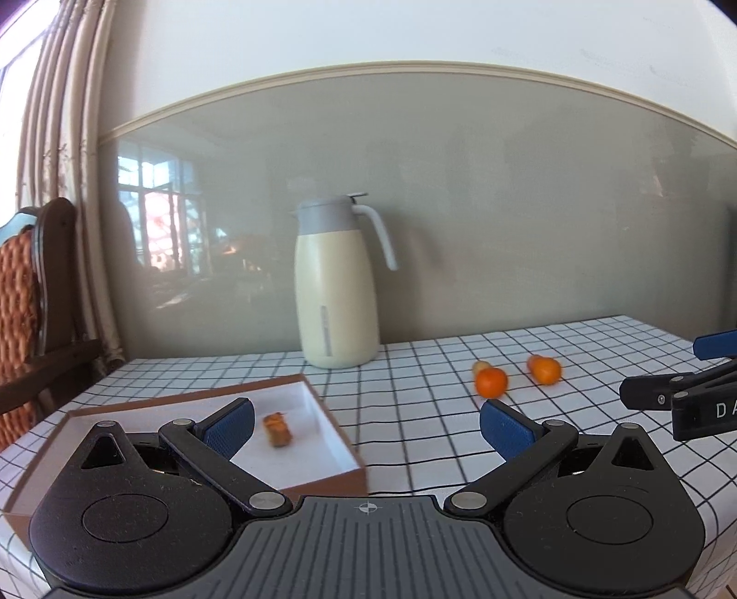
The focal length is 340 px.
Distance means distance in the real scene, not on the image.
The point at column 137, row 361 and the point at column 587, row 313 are 101 cm apart.
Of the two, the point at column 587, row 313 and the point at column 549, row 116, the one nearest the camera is the point at column 549, row 116.
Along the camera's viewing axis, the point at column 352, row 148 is 60 cm out.
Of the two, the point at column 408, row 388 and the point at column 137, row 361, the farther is the point at column 137, row 361.
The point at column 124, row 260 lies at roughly 64 cm from the camera.
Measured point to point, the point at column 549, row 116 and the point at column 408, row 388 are 64 cm apart.
